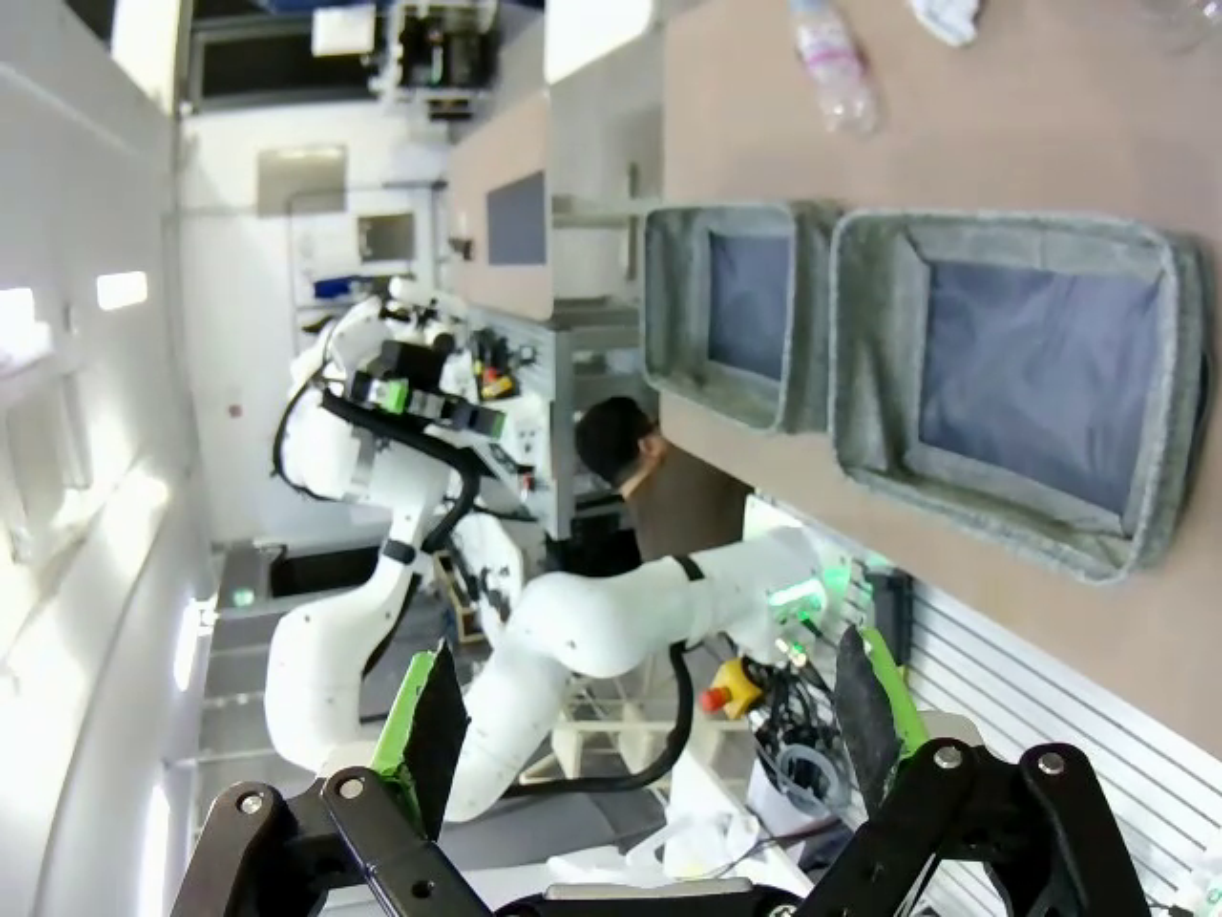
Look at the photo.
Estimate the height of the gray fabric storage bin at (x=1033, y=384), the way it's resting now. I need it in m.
It's 0.080 m tall.
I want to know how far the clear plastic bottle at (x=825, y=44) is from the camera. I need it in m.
Maybe 0.525 m.
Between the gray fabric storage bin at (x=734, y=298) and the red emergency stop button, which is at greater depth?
The red emergency stop button sits farther back.
